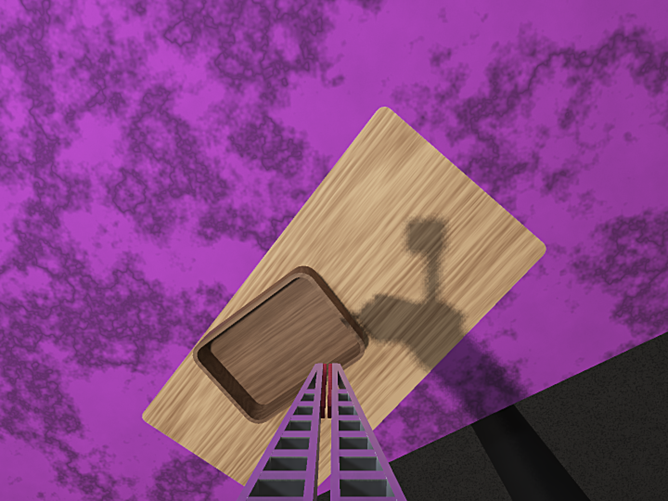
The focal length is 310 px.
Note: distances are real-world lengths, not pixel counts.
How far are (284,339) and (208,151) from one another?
0.21 meters

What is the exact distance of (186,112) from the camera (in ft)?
1.00

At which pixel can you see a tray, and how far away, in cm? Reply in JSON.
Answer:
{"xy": [278, 344], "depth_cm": 35.0}

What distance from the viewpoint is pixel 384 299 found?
340mm

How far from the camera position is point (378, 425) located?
0.37 meters

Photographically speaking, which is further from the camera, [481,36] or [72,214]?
[72,214]

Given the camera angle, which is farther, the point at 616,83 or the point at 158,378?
the point at 158,378

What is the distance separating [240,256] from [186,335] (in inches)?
4.49

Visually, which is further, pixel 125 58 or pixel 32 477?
pixel 32 477

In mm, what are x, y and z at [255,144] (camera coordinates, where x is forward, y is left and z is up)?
(311, 78, 106)

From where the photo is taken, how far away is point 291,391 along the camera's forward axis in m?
0.35

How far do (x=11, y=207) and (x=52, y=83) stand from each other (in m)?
0.14

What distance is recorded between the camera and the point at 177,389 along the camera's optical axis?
36.7cm

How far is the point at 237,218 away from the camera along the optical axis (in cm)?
32.6

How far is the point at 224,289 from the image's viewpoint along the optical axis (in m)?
0.34

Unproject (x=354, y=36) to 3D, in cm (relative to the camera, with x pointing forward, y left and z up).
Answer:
(29.0, -1.9, 19.9)

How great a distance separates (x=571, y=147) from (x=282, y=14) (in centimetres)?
30.4

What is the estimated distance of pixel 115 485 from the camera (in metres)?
0.40
